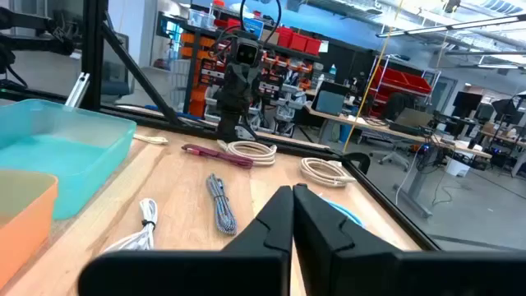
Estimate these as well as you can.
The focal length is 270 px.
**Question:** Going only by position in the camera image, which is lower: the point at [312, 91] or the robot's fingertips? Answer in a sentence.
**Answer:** In the camera image, the robot's fingertips appear lower than the point at [312, 91].

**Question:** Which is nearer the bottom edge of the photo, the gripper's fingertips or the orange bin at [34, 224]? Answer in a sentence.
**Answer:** The orange bin at [34, 224] is nearer the bottom of the photo than the gripper's fingertips.

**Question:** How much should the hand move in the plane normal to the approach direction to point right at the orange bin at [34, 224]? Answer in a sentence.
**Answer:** Go 9.2in to the left and 4.0in down.

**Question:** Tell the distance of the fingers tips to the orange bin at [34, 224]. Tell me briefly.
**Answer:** 11.0in away.

